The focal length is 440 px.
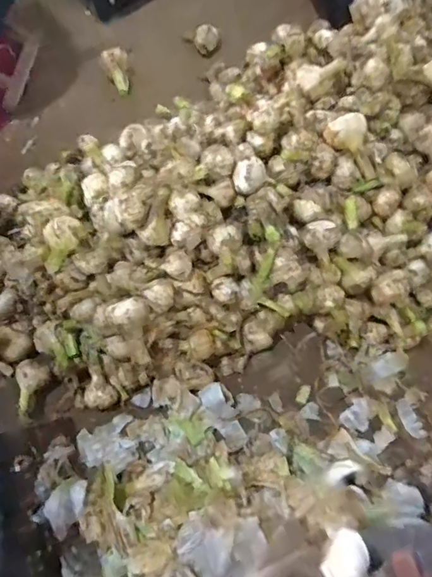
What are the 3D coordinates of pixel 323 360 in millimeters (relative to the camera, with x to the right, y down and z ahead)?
(173, 116, 706)

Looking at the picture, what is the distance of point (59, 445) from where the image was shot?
25.69 inches

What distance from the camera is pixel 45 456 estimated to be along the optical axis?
64.6 cm

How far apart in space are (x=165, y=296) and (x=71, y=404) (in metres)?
0.245

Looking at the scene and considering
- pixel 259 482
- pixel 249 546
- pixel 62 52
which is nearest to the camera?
pixel 249 546

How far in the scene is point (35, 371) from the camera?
68.0 cm

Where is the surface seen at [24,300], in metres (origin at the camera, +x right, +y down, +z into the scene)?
(-0.306, 0.019, 0.704)

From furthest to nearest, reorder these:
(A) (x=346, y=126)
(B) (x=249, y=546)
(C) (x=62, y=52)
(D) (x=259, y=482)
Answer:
(C) (x=62, y=52) > (A) (x=346, y=126) > (D) (x=259, y=482) > (B) (x=249, y=546)

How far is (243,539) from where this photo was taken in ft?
1.720

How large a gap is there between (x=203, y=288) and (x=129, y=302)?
0.122 meters

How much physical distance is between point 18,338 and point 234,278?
0.364 meters

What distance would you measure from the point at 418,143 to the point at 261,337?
1.283 ft

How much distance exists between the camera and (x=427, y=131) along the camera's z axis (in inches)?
26.41

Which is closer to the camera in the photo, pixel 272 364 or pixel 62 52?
pixel 272 364

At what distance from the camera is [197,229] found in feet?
2.039

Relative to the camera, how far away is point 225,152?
64.7cm

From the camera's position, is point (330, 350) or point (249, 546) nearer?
point (249, 546)

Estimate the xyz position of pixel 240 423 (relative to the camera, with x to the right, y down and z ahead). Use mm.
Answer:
(38, 208, 678)

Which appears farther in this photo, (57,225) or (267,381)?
(267,381)

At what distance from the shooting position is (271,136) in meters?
0.693

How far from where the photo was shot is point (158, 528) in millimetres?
548

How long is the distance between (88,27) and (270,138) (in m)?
0.694

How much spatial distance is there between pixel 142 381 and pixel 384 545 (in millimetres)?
404
